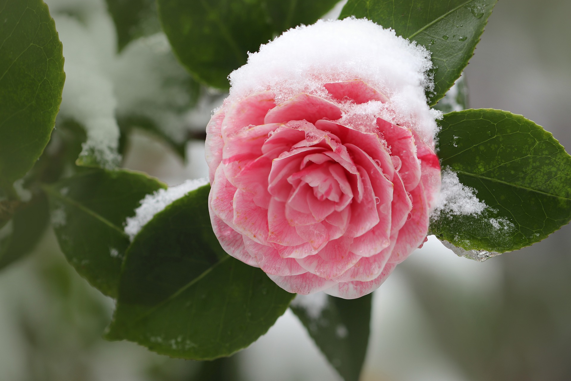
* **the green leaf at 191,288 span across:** 50 millimeters.
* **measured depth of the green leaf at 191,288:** 153 millimeters.
